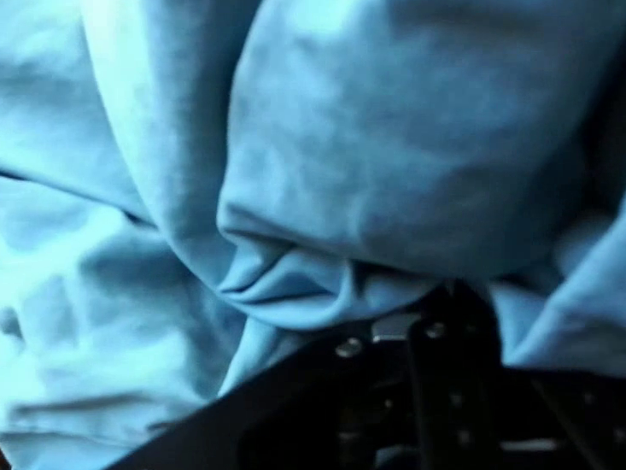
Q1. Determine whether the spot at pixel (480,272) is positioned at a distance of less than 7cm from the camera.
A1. No

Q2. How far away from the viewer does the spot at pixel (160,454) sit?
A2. 9.3cm

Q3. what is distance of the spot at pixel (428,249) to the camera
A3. 10.5cm

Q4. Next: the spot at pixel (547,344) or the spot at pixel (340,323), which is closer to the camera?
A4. The spot at pixel (547,344)

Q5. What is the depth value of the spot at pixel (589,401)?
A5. 9.6cm

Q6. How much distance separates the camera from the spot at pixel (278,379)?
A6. 11.1cm

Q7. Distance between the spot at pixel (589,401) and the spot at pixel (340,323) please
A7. 4.7cm

